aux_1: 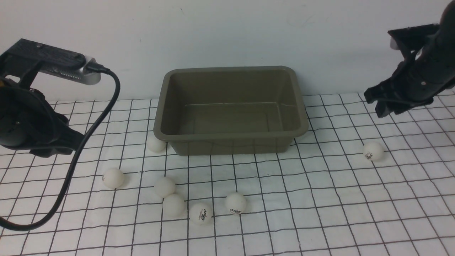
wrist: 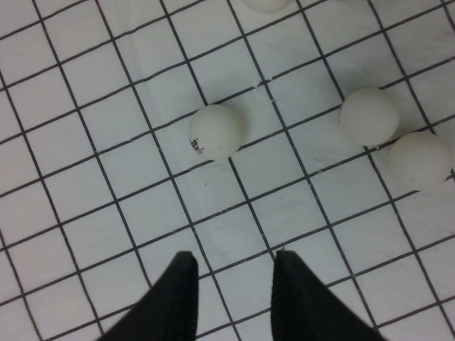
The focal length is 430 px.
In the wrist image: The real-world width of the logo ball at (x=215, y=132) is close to 4.1 centimeters.
